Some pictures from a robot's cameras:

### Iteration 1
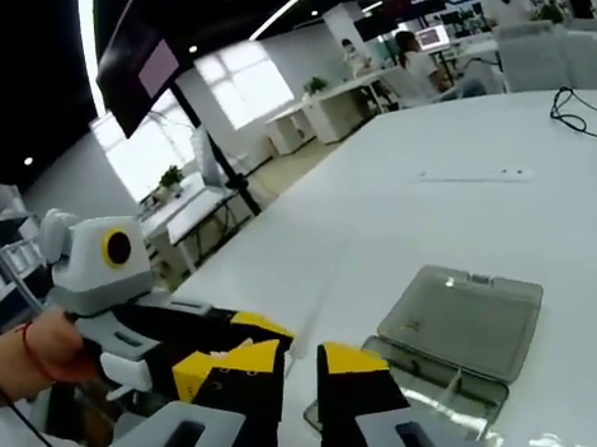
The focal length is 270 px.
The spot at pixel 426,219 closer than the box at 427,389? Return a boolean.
false

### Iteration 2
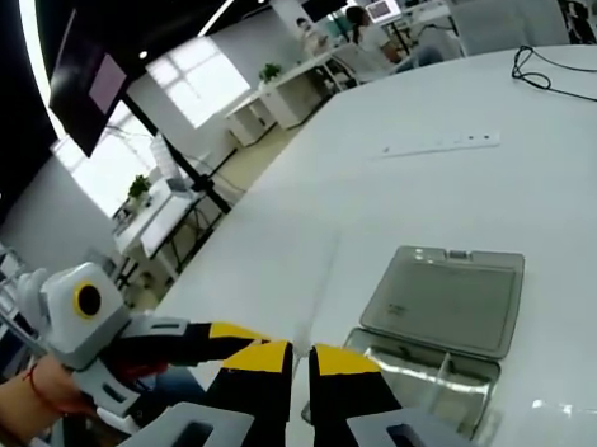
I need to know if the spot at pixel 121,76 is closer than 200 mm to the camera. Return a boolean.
false
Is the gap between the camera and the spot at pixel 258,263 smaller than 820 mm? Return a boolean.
true
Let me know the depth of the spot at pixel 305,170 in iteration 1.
3570 mm
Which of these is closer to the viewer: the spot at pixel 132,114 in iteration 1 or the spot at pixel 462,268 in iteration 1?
the spot at pixel 462,268 in iteration 1
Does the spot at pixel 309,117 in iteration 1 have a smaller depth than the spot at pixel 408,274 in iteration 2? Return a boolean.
false
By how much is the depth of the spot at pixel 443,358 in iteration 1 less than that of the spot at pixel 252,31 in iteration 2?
4852 mm
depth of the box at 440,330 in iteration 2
223 mm
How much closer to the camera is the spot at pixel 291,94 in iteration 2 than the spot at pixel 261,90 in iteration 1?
1363 mm
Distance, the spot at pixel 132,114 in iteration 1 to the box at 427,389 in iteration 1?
1177 mm
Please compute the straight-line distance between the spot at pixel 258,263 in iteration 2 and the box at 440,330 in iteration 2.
390 mm
